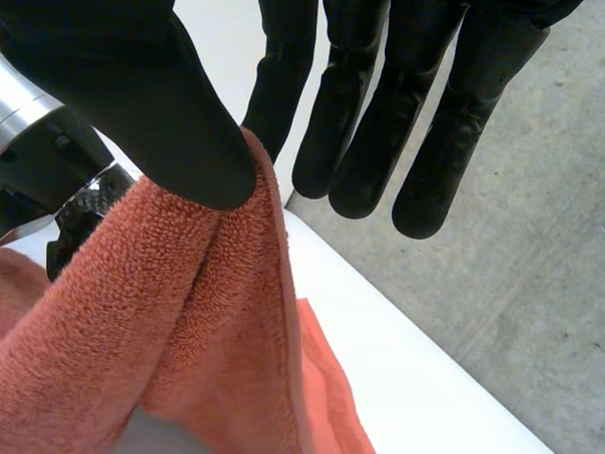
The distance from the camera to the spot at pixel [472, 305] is 71.0 centimetres.
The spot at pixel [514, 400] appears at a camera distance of 64.1 centimetres.
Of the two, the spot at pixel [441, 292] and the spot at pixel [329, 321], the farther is the spot at pixel [441, 292].
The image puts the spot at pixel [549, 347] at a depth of 62.0 centimetres.
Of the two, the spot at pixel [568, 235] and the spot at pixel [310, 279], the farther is the spot at pixel [310, 279].
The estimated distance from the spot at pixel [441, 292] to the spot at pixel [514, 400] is 21.0 centimetres.
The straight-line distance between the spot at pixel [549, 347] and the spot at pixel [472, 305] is 13.2 centimetres.
